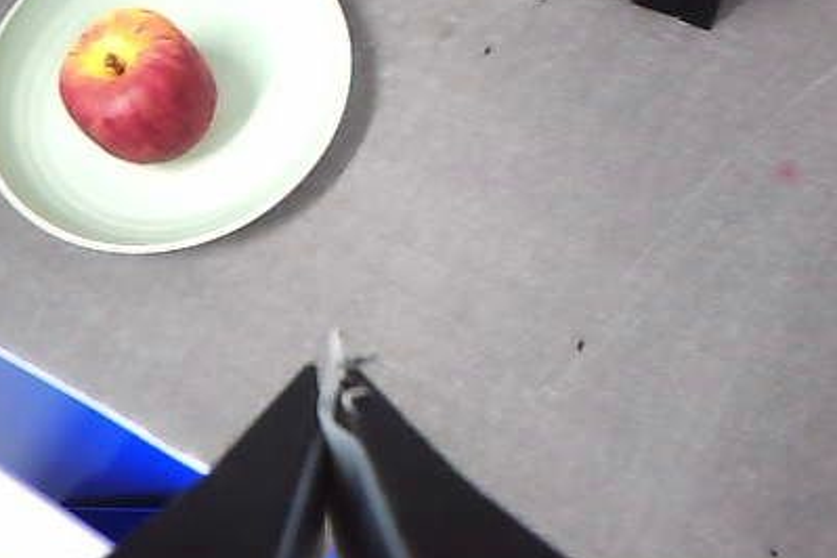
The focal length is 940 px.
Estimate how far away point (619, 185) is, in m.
0.46
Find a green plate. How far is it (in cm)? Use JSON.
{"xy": [263, 15], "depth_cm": 52.1}
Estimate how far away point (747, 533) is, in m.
0.40
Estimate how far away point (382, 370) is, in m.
0.44
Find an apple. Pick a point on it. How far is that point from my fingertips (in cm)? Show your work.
Where the fingertips would meet: at (332, 389), depth ≈ 13.4 cm
Apple: at (137, 84), depth ≈ 44.1 cm
Ahead = object depth - fingertip depth = 44.1 - 13.4 = 30.7 cm
Right of the fingertips ≈ -9.1 cm
Down from the fingertips ≈ -8.3 cm
Distance = sqrt(ahead^2 + right^2 + down^2) = sqrt(30.7^2 + (-9.1)^2 + (-8.3)^2) = 33.1 cm
